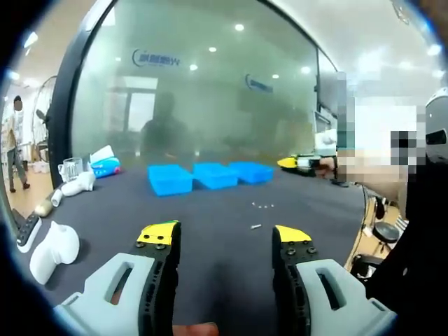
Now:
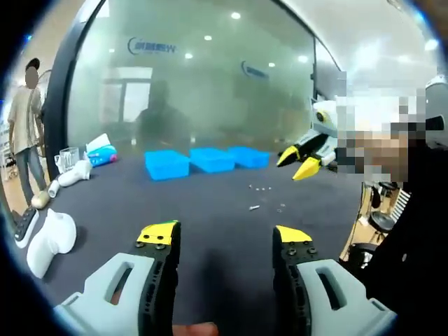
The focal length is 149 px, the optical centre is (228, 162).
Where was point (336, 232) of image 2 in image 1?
[336, 249]
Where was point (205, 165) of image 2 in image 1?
[208, 181]
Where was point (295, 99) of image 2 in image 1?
[299, 111]
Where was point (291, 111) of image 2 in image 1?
[295, 124]
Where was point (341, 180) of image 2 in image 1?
[343, 194]
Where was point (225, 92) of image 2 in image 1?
[229, 105]
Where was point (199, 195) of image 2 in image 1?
[202, 212]
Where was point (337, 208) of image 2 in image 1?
[339, 224]
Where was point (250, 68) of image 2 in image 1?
[254, 82]
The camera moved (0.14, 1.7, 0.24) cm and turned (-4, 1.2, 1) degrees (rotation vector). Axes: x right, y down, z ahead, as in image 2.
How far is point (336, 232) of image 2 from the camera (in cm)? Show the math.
Same point in image 1: (336, 249)
Lens distortion: too large to triangulate
Estimated depth: about 19.9 cm
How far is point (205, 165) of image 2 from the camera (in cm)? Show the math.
Same point in image 1: (208, 181)
Lens distortion: small
Without the rotation = (208, 181) rotated by (4, -1.2, -1) degrees = (205, 171)
Disparity in y = 171 - 165 = 6 px, too small to triangulate
Estimated depth: about 47.7 cm
